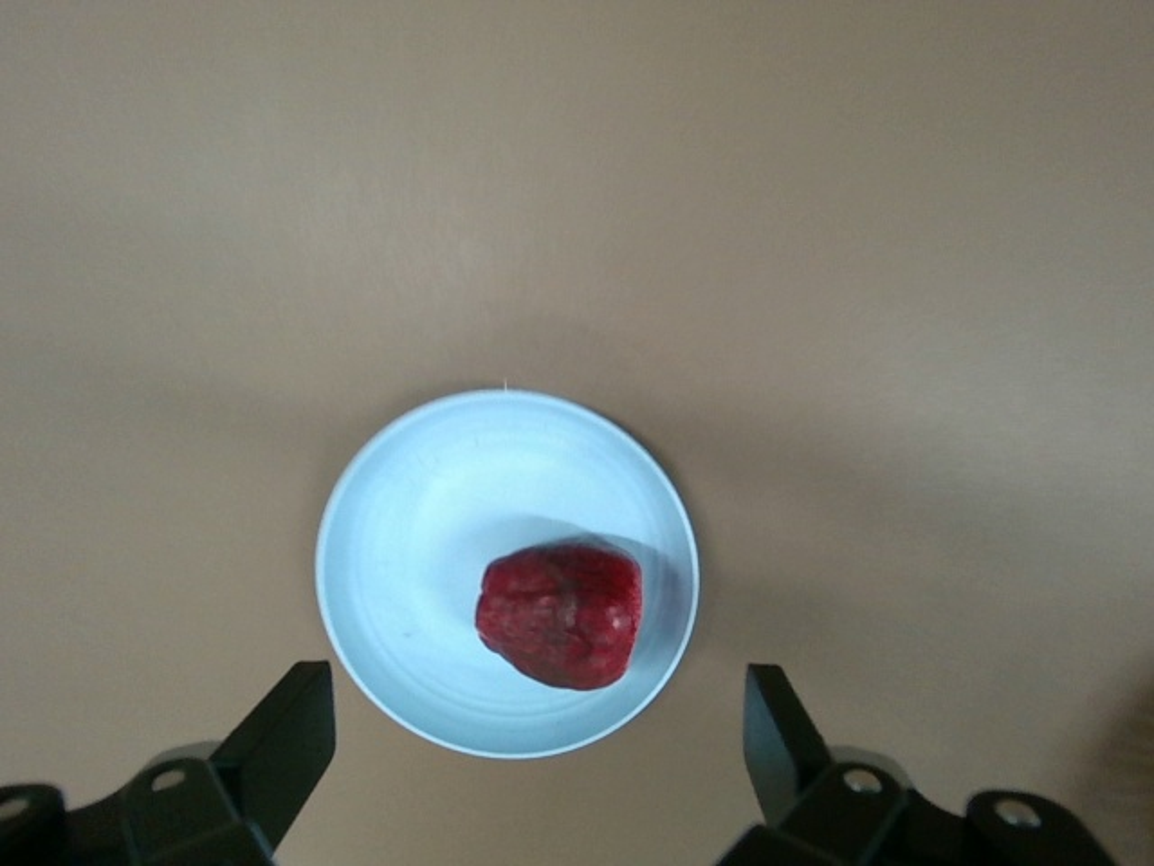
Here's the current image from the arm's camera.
1. How wide is the blue plate @ column 478, row 477 from the gripper's point of view (millimeters)?
198 millimetres
2. The blue plate @ column 478, row 477 is how far from the camera (millimeters)?
373 millimetres
